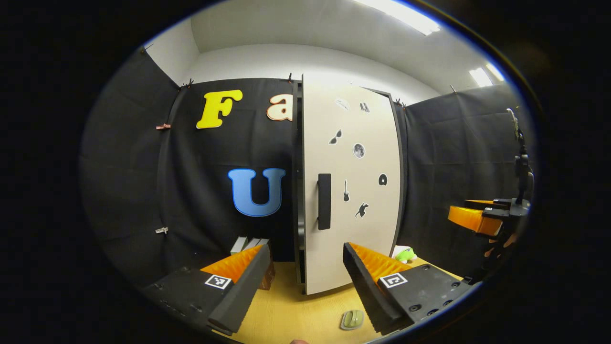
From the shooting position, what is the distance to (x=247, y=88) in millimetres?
818

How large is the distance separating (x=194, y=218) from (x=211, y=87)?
976 millimetres

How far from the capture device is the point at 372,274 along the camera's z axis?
0.087m

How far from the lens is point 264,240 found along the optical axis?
0.620 m

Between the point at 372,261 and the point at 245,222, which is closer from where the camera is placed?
the point at 372,261

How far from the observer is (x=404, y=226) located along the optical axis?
914mm

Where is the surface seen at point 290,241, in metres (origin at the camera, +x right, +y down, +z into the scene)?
(-0.076, 0.459, 0.842)

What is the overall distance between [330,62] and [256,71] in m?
0.638

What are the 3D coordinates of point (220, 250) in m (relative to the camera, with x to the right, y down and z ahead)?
(-0.516, 0.531, 0.736)

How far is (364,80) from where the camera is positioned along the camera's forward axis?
100.3 cm

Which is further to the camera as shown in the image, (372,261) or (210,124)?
(210,124)

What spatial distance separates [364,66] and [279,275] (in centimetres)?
188.5

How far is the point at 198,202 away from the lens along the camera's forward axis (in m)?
0.708

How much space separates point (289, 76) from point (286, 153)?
681mm

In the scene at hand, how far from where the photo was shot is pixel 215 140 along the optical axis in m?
0.755

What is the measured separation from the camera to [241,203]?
0.789 m

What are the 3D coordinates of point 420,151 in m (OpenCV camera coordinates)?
(0.878, -0.195, 0.886)

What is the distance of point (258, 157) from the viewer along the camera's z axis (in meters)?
0.824

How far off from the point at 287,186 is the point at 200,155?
0.552 metres

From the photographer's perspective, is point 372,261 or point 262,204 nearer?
point 372,261

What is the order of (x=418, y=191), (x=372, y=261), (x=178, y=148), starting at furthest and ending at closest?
(x=418, y=191) > (x=178, y=148) > (x=372, y=261)

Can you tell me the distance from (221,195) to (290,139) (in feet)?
1.753

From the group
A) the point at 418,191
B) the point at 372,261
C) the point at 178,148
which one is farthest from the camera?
the point at 418,191
